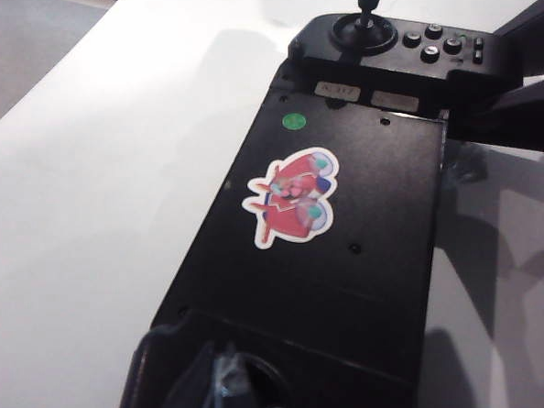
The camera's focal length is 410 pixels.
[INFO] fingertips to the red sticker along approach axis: 0.07m
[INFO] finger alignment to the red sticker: 0.02m right; 0.00m up
